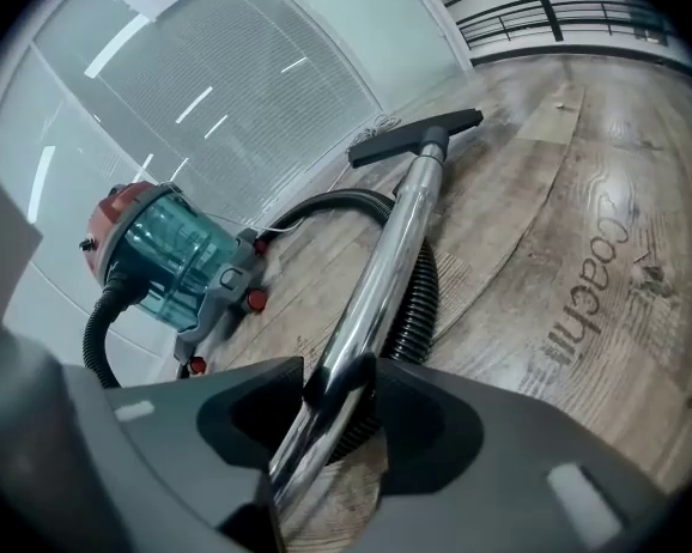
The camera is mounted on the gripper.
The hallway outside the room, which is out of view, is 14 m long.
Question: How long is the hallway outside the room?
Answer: The hallway outside the room is 14 m long.

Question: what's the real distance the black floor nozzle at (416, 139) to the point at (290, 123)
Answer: 830 mm

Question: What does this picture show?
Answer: A gripper is positioned around the metal tube of a canister vacuum cleaner that sits on a wood-look floor beside a glass wall with blinds.

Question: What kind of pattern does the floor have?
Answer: The floor has a brown wood-grain pattern with some lettering printed on it.

